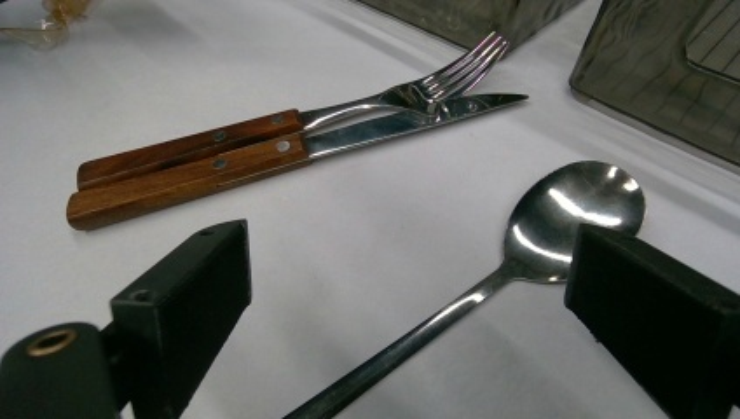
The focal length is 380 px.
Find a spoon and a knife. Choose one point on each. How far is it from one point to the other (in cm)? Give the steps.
Spoon: at (589, 192), depth: about 12.6 cm
Knife: at (102, 205), depth: about 14.7 cm
Difference in the image plane: about 17.8 cm
Depth difference = 14.7 - 12.6 = 2.1 cm
Total distance = sqrt(difference in the image plane^2 + depth difference^2) = sqrt(17.8^2 + 2.1^2) = 17.9 cm
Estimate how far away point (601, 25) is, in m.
0.156
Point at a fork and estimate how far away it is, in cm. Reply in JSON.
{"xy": [417, 95], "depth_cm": 18.4}
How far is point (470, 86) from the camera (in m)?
0.184
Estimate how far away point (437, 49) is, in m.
0.211
